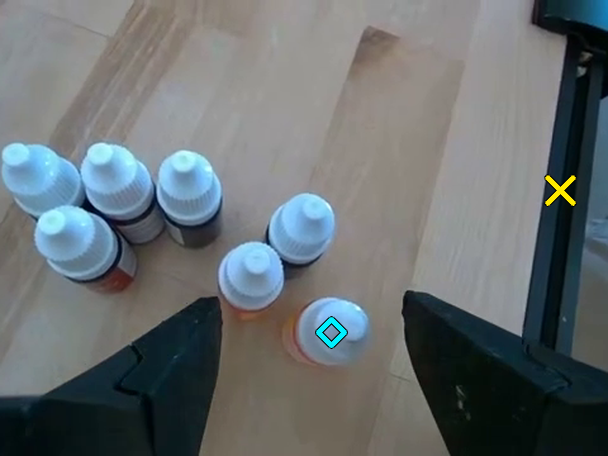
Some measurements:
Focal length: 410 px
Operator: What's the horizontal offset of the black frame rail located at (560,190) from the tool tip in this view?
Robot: From here, 0.108 m right.
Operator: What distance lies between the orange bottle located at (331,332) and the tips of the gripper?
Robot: roughly 0.013 m
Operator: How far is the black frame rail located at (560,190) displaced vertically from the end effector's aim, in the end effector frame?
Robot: About 0.015 m up.
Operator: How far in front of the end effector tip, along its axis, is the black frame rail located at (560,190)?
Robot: Approximately 0.067 m.
